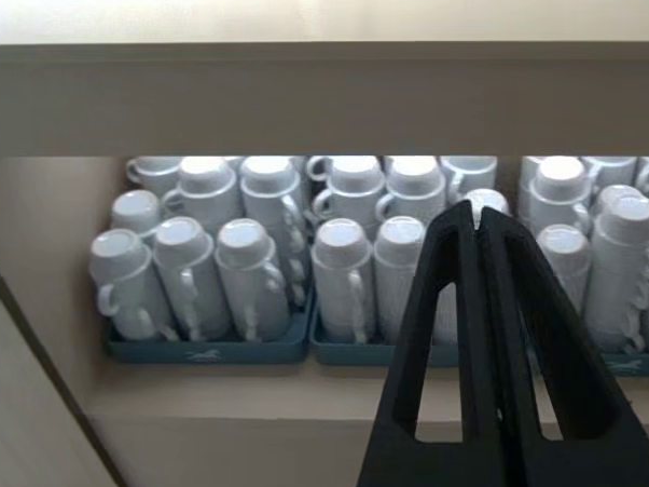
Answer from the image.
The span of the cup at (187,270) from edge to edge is 0.066 m.
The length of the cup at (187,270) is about 0.164 m.
